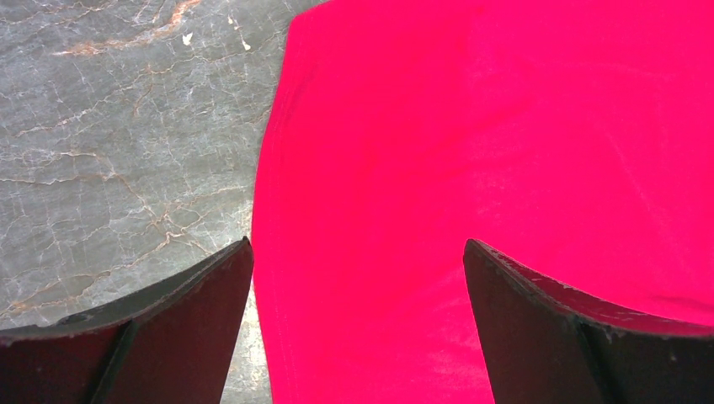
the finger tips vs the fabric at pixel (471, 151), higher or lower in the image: lower
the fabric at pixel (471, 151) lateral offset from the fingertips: right 10.3 centimeters
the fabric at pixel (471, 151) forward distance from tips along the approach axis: 16.6 centimeters
